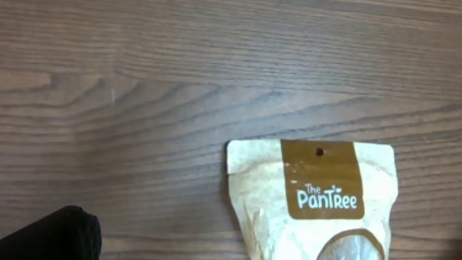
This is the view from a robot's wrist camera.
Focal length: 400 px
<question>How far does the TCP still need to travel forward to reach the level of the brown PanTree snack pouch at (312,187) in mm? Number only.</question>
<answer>178</answer>
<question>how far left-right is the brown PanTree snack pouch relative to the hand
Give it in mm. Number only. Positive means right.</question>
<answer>21</answer>
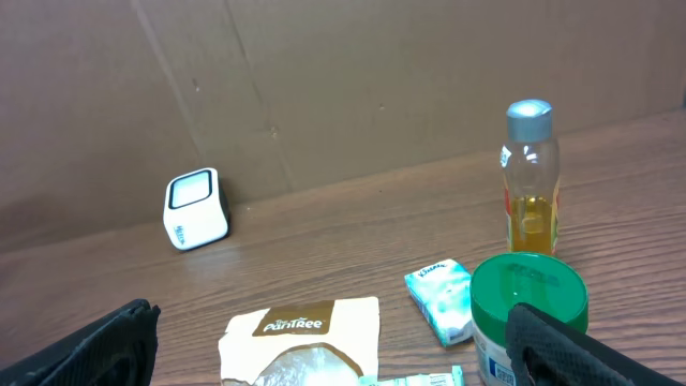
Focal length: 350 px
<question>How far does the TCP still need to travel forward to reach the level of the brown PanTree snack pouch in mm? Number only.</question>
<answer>137</answer>
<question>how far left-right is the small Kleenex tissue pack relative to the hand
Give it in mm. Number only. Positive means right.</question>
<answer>88</answer>
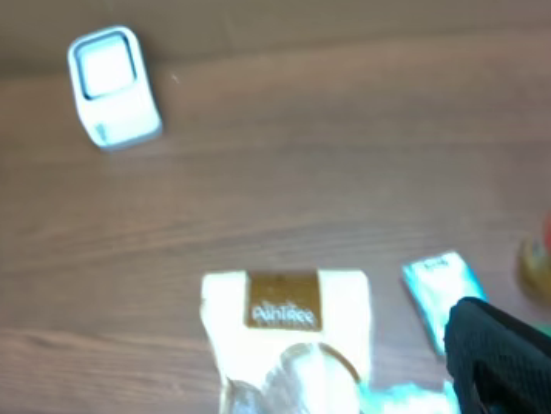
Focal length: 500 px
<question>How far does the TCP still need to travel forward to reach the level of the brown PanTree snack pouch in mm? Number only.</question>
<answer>262</answer>
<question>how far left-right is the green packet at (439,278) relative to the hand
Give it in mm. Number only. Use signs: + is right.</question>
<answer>198</answer>
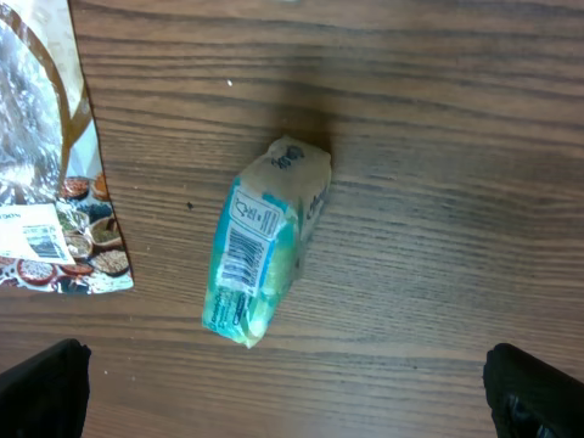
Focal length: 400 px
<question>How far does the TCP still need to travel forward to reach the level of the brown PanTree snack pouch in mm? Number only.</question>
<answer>104</answer>
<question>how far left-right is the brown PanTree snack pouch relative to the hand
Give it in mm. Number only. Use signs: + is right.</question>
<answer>-142</answer>
